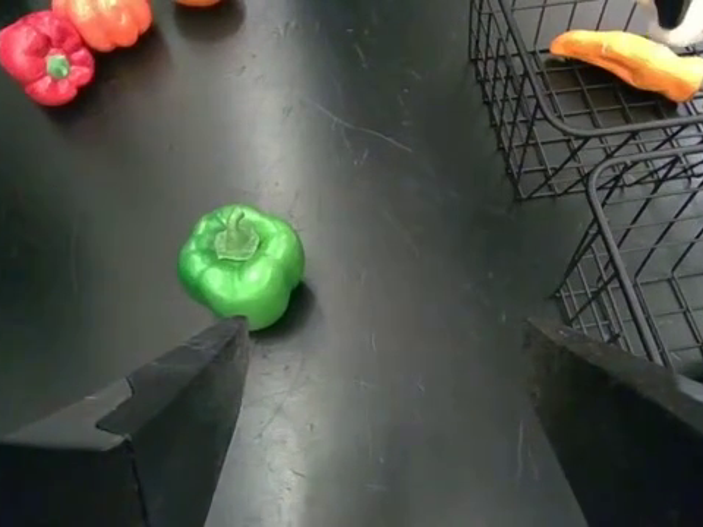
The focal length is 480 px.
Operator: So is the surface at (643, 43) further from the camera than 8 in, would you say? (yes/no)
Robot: yes
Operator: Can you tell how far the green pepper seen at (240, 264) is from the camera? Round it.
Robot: 28 cm from the camera.
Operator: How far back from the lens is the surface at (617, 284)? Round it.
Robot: It's 35 cm away.
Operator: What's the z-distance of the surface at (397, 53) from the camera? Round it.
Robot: I'd say 45 cm.
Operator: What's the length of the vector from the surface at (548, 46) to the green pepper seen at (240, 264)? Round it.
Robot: Around 36 cm.
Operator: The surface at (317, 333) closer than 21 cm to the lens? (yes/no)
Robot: no
